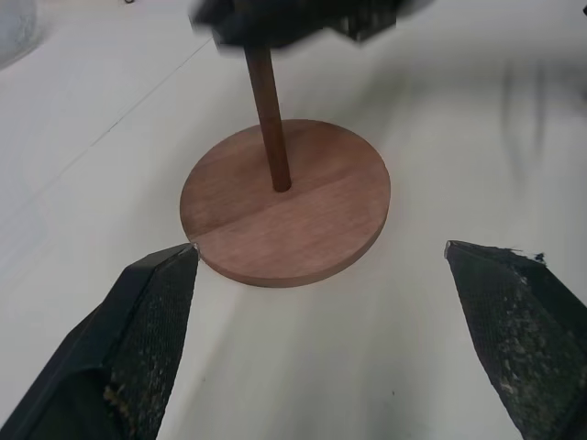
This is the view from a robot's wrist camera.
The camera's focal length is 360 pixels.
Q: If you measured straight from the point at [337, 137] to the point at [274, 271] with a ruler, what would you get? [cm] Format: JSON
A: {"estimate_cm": 11.5}
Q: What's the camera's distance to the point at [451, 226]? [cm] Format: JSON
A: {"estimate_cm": 21.6}
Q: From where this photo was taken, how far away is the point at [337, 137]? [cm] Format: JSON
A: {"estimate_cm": 26.3}
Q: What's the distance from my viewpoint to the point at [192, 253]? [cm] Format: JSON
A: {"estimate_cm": 10.0}
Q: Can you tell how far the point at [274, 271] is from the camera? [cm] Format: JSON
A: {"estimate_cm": 20.4}
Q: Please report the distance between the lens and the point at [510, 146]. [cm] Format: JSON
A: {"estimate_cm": 24.8}
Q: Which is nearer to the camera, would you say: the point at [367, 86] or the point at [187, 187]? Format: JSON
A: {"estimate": "point at [187, 187]"}
